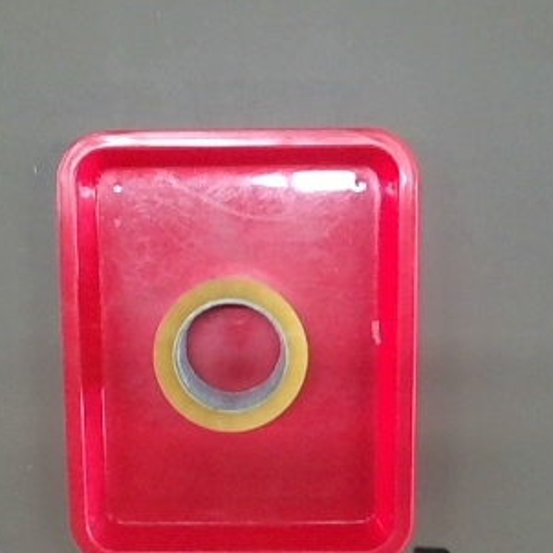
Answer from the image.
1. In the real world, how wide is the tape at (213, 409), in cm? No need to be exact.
roughly 11 centimetres
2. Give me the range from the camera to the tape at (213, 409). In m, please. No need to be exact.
roughly 0.52 metres
